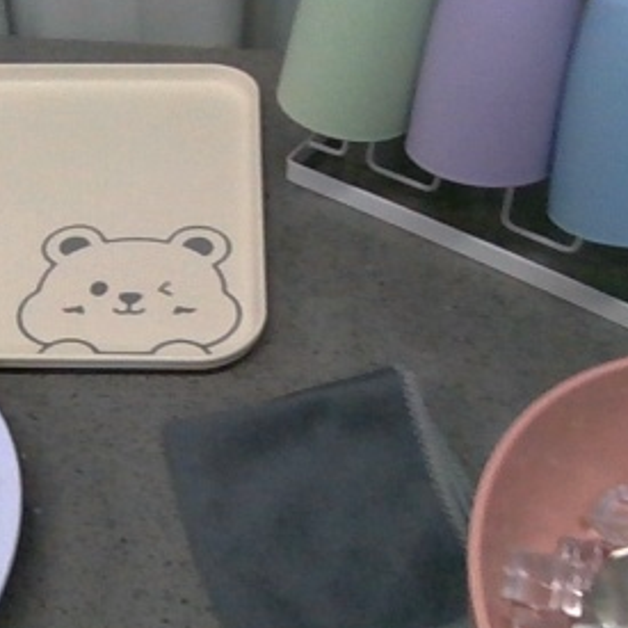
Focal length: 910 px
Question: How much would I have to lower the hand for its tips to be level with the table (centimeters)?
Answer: The tips are 25.3 centimeters up.

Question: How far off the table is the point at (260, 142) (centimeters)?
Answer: It's 0.0 centimeters up.

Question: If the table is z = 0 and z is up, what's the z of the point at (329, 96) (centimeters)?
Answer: Its height is 8.2 centimeters.

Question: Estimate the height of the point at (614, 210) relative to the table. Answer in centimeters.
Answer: Its height is 7.9 centimeters.

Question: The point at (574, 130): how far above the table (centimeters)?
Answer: Its height is 10.3 centimeters.

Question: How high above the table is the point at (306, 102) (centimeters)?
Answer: It's 7.4 centimeters up.

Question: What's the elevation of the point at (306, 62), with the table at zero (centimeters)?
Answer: Its height is 9.3 centimeters.

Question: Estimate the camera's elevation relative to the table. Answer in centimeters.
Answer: The camera is at 34.2 centimeters.

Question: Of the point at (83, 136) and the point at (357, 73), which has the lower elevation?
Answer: The point at (83, 136) is lower.

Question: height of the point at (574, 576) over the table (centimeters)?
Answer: It's 4.8 centimeters up.

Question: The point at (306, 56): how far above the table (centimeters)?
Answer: It's 9.6 centimeters up.

